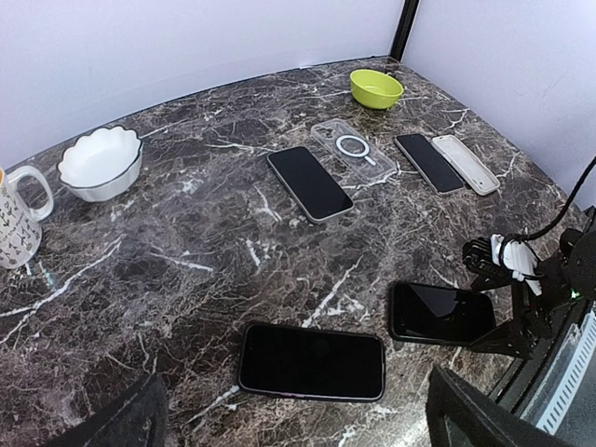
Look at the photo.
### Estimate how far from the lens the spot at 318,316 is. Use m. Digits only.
0.344

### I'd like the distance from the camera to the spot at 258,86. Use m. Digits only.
0.630

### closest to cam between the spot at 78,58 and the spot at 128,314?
spot at 128,314

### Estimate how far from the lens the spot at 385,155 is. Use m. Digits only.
0.526

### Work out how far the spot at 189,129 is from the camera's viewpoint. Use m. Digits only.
0.519

